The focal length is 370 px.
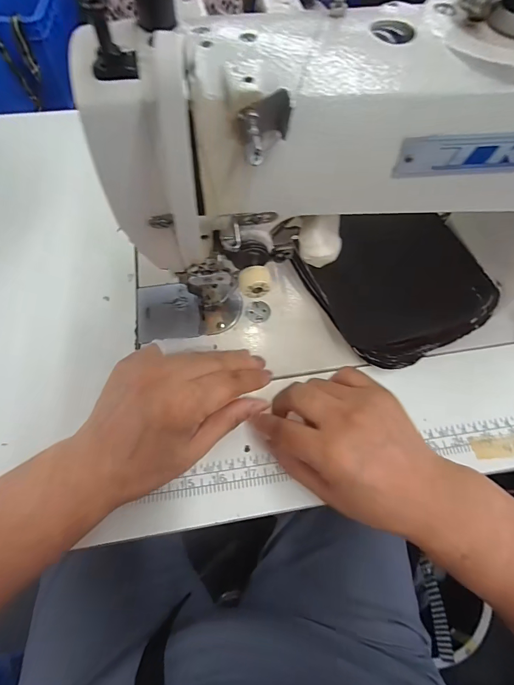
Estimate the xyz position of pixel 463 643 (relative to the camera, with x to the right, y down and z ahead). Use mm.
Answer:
(359, 523, 641)

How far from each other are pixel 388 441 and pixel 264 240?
0.15 metres

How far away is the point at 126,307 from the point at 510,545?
0.35 m

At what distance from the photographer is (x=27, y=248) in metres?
0.39

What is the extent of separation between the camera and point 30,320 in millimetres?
336

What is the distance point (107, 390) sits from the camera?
24.0 cm

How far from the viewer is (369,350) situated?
32.2 centimetres

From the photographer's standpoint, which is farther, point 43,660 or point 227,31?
point 43,660

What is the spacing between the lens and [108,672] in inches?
14.39

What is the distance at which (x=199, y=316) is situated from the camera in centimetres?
35.6

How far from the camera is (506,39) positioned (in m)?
0.17

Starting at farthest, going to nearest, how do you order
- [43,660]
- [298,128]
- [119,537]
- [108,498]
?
[43,660]
[119,537]
[108,498]
[298,128]

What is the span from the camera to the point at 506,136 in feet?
0.61

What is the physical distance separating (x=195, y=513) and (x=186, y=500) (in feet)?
0.04

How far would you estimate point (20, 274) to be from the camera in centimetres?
36.9

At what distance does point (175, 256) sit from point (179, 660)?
345 millimetres

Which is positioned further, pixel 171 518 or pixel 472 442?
pixel 472 442

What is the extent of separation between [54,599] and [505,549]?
18.23 inches

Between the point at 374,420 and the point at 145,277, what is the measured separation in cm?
26.1

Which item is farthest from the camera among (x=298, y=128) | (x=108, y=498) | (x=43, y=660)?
(x=43, y=660)

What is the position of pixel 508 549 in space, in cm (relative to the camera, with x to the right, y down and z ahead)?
(14.9, 12.3, 21.8)

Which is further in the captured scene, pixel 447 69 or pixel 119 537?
pixel 119 537

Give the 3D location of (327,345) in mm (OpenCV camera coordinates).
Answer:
(67, 3, 345)
